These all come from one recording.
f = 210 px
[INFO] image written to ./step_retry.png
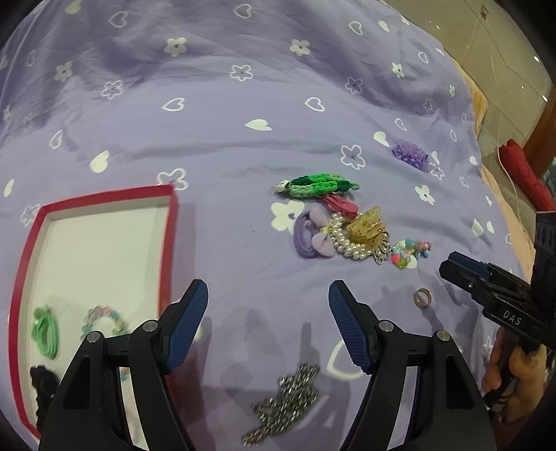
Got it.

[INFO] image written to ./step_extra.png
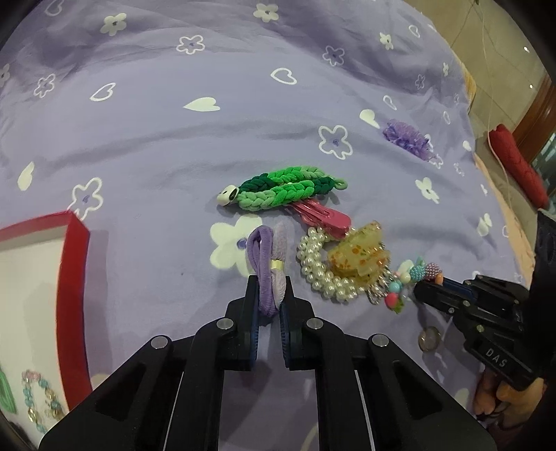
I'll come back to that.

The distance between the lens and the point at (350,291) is 13.0 cm.
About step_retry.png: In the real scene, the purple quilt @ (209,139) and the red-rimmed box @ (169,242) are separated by 15.7 cm, point to point.
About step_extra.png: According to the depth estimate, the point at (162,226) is 13.5 cm from the camera.
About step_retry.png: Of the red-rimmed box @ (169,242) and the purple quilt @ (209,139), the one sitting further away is the purple quilt.
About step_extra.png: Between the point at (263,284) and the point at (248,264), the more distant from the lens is the point at (248,264).
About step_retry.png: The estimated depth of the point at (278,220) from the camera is 21.5 cm.
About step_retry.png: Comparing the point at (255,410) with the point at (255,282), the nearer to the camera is the point at (255,410).
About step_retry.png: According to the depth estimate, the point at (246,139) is 26.5 cm from the camera.
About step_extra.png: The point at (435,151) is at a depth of 37.7 cm.
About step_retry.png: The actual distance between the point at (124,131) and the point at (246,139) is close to 19.3 cm.
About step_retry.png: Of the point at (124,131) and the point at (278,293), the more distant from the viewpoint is the point at (124,131).
